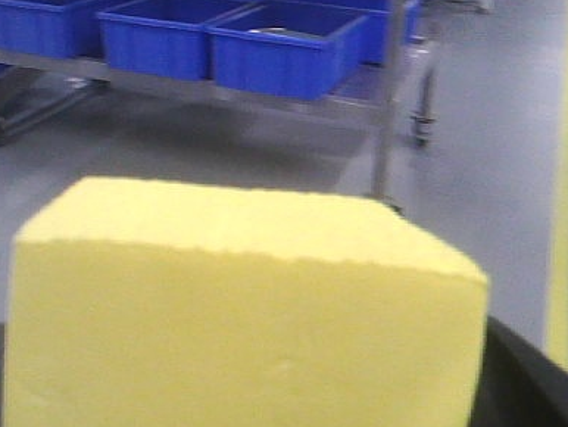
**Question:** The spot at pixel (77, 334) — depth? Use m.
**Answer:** Maybe 0.081 m.

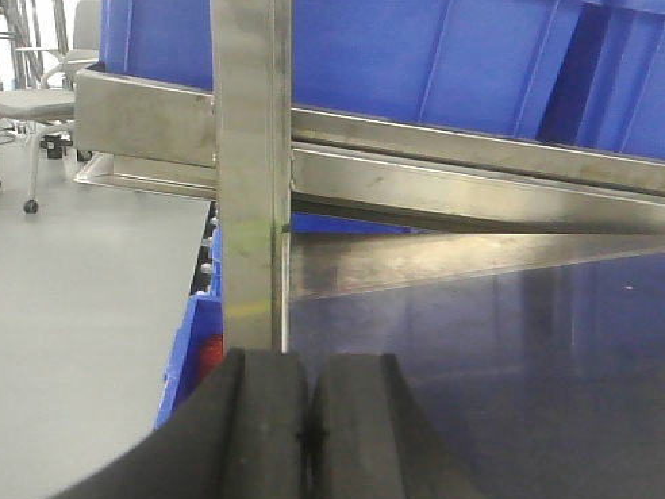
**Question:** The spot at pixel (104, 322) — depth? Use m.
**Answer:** Maybe 1.942 m.

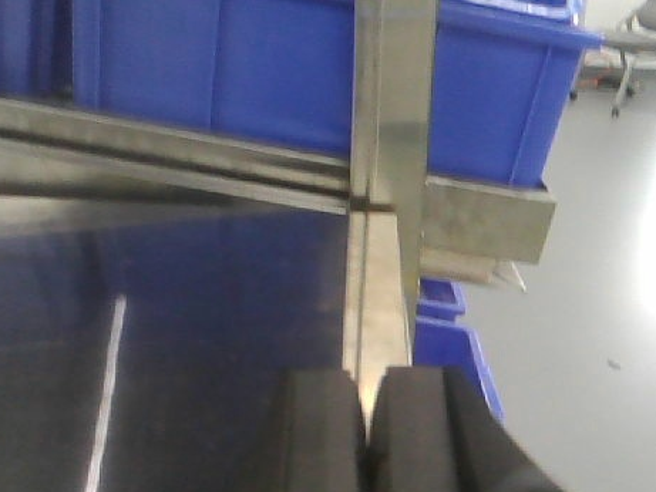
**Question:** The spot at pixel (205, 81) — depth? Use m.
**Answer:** Maybe 0.641 m.

